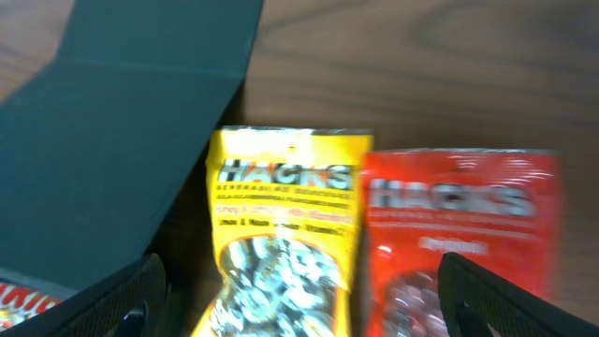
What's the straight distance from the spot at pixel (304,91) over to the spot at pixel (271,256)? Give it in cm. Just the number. 12.7
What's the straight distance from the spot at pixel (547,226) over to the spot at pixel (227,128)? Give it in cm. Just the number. 20.7
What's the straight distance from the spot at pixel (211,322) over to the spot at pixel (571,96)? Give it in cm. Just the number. 27.6
